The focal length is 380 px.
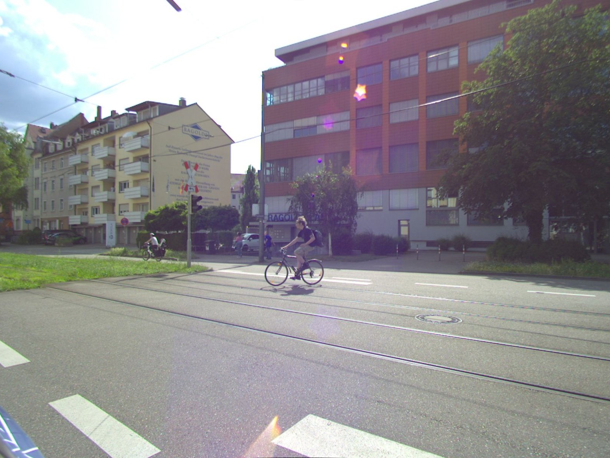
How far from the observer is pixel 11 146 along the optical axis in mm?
49070

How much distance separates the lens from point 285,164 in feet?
145

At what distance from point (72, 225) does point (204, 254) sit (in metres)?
36.1

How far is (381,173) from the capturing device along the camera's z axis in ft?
125

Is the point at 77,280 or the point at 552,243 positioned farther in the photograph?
the point at 552,243

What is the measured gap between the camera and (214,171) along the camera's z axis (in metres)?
51.8

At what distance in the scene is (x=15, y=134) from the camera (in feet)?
166

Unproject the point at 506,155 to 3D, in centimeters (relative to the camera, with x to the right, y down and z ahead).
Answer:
(1075, -379, 2041)

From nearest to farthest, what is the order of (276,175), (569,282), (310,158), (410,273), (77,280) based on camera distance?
1. (77,280)
2. (569,282)
3. (410,273)
4. (310,158)
5. (276,175)

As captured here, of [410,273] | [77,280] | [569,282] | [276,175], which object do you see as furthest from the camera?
[276,175]

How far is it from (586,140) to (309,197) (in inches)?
586

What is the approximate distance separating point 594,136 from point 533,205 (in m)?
4.26

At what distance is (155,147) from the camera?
147ft

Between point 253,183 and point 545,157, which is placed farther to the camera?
point 253,183

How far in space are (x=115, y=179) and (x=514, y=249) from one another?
46527mm

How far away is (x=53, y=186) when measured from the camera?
6171 cm

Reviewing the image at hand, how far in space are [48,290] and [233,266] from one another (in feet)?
34.9

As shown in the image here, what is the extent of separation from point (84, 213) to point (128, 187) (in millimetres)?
14068

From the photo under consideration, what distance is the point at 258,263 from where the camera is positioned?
2162cm

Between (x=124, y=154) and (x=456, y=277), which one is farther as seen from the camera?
(x=124, y=154)

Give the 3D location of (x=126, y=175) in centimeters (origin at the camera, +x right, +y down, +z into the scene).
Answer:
(-2149, -630, 4568)

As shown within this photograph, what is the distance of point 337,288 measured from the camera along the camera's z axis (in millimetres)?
10603

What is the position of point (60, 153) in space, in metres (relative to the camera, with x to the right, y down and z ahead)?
(-39.02, -11.66, 60.20)
